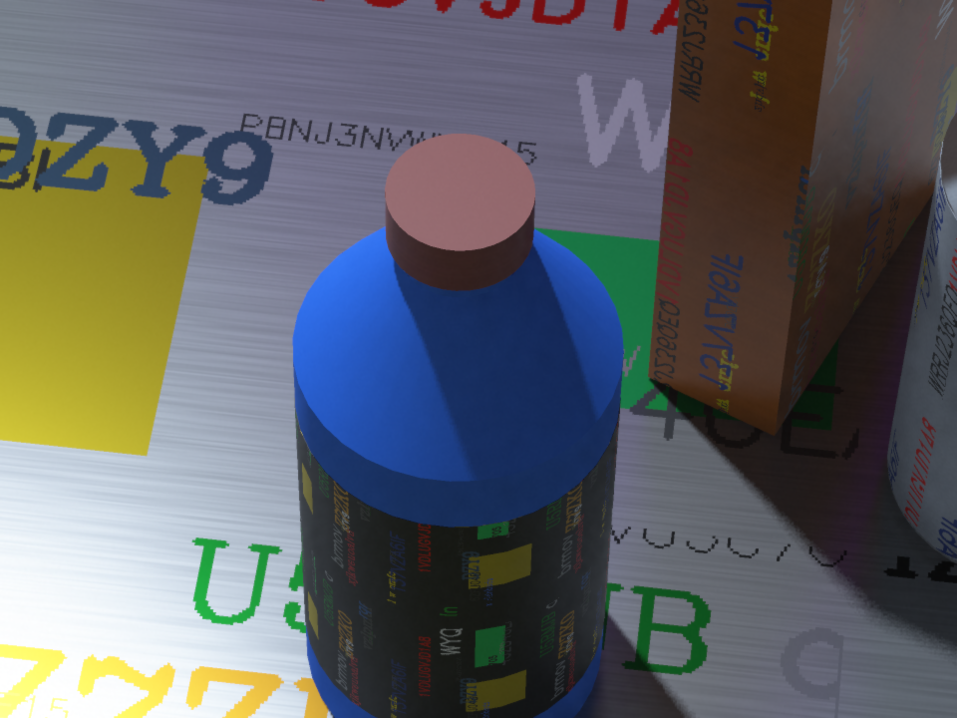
Of the two, pixel [324, 58] and pixel [330, 426], the farther is pixel [324, 58].
Of the two, pixel [621, 133] and the bottle at [457, 452], the farther is pixel [621, 133].
From the lens, pixel [230, 169] is about 950mm away.
As the crow flies, pixel [230, 169] to the bottle at [457, 452] is 221mm.
Pixel [622, 249] is at a depth of 936mm.
The distance of pixel [621, 133] from pixel [622, 249] is about 39mm.
